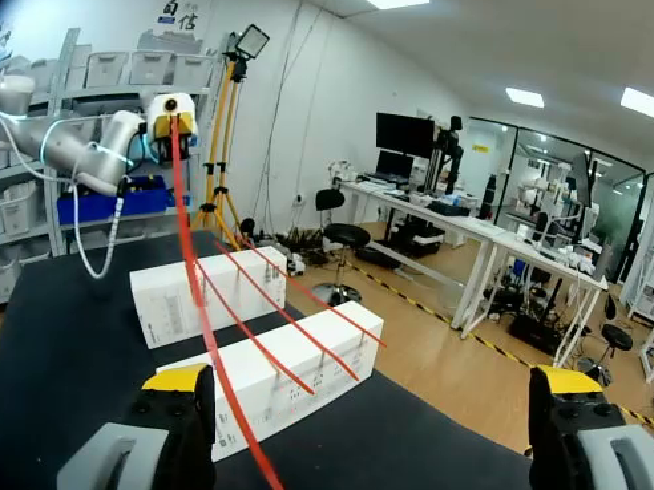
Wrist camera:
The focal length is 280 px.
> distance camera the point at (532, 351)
About 1.54 meters
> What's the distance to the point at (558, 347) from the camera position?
About 1.43 meters
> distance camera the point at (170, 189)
About 1.98 meters
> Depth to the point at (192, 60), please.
About 1.41 meters
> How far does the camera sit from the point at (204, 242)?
About 0.78 meters
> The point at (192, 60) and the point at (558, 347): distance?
About 3.28 meters
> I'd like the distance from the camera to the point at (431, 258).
About 3.20 meters
